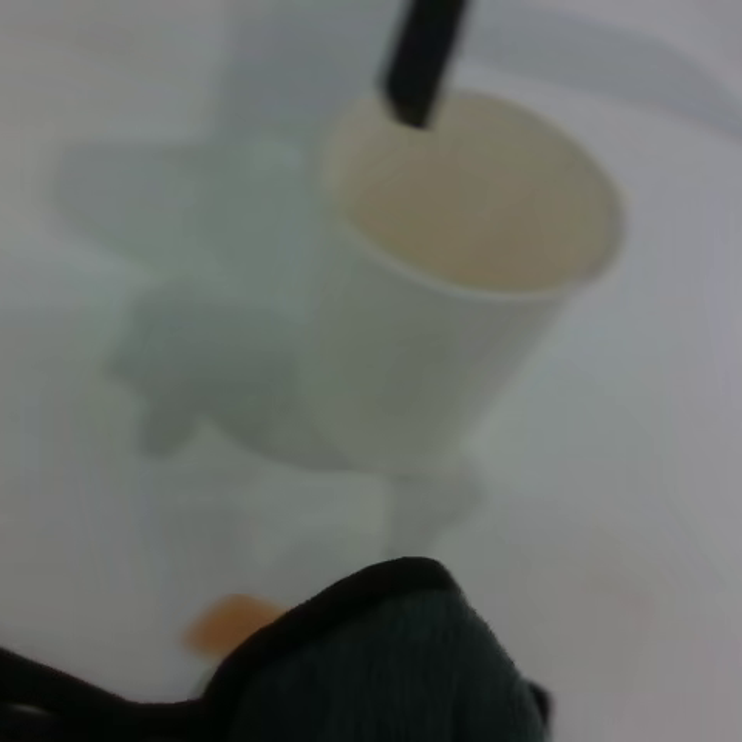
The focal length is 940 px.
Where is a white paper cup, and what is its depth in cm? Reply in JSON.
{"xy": [418, 340], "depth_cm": 20.6}
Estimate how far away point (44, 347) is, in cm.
26.2
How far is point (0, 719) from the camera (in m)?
0.20
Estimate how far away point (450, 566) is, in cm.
23.7
